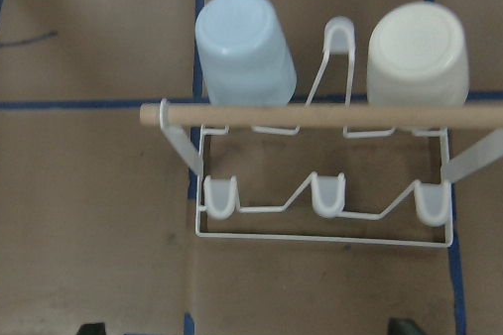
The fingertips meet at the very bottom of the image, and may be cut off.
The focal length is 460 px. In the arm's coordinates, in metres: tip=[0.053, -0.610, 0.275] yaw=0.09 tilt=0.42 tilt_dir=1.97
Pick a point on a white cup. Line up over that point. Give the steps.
White cup: at (417, 51)
Going straight down, the gripper lands at: (267, 313)
Error right in the picture ≈ 0.112 m
Error up in the picture ≈ 0.167 m
Picture right, in the arm's axes = (cos(yaw), sin(yaw)) = (cos(0.09), sin(0.09)) = (0.996, 0.090)
Picture up, in the arm's axes = (-sin(yaw), cos(yaw)) = (-0.090, 0.996)
Move = error right × picture right + error up × picture up = 0.112 × (0.996, 0.090) + 0.167 × (-0.090, 0.996) = (0.097, 0.176) m
New position = tip + move = (0.053, -0.610) + (0.097, 0.176) = (0.150, -0.434) m
Length of the move = √(0.097² + 0.176²) = 0.201 m
Lined up already (within 0.02 m)? 0.201 ≥ 0.02, so no
